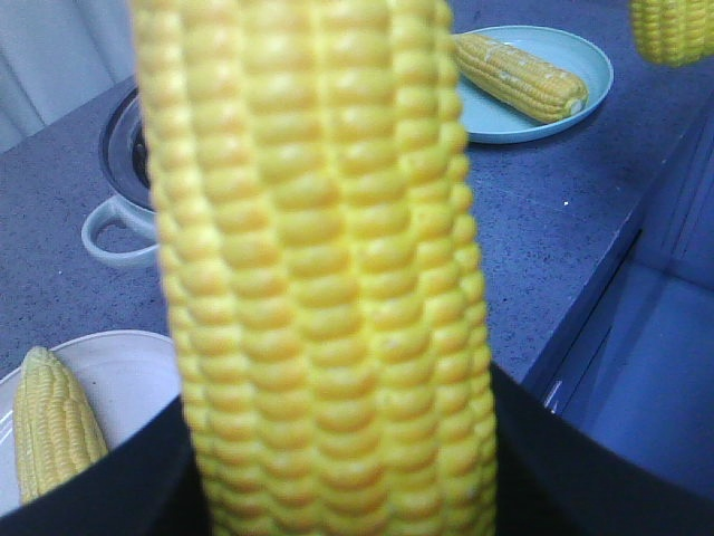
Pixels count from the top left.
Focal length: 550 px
> Estimate the true distance between the pale green plate near column 590, row 57 and the surface at column 214, row 487.
A: 114 centimeters
B: 57 centimeters
B
> Taking depth into account, what's the distance between the surface at column 125, row 348 and the surface at column 19, row 294?
A: 5 centimeters
B: 9 centimeters
C: 26 centimeters
D: 15 centimeters
D
> depth from camera for the pale green plate near column 590, row 57
A: 18 centimeters
B: 54 centimeters
C: 32 centimeters
D: 92 centimeters
B
> Measure the straight-line distance from the surface at column 112, row 165 to the surface at column 363, row 255.
A: 93 centimeters
B: 34 centimeters
C: 56 centimeters
B
> Which of the two, the surface at column 454, row 161 or the surface at column 526, row 229, is further from the camera?
A: the surface at column 454, row 161
B: the surface at column 526, row 229
B
> Is the surface at column 125, row 348 nearer to the point the photo was taken from than the surface at column 19, row 294?
A: No
B: Yes
B
> Give me the range from the camera to the surface at column 214, row 487.
A: 5 centimeters
B: 12 centimeters
C: 8 centimeters
C
